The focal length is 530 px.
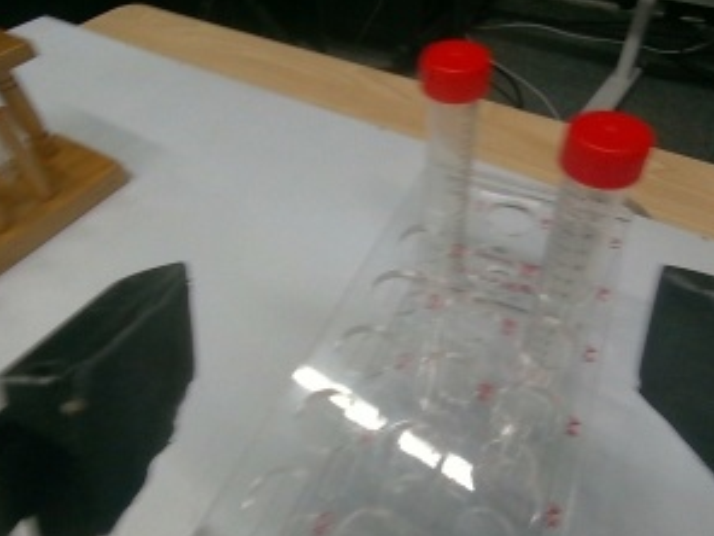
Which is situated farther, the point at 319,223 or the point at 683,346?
the point at 319,223

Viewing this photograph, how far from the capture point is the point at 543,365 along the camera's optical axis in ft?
0.49

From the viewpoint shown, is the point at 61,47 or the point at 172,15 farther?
the point at 172,15

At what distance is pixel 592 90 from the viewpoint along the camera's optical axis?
1.49m

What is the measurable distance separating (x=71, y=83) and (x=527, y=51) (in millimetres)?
1574

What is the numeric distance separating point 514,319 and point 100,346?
127 mm

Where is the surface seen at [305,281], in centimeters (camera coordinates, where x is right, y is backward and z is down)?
(-2.6, -26.8, 0.7)

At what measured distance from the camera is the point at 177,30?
0.53 metres

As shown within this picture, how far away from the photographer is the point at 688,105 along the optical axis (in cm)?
142.0

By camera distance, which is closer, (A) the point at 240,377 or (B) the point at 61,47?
(A) the point at 240,377

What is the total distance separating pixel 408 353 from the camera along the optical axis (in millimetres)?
157

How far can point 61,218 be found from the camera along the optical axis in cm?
30.1

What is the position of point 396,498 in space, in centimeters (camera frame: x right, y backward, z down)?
(1.0, -12.9, 5.7)

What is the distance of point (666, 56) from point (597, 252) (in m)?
1.79

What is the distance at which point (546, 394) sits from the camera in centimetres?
14.3

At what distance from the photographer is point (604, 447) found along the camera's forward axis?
20.3 centimetres

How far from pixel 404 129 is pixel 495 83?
1309 mm

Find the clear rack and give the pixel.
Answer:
(430, 443)
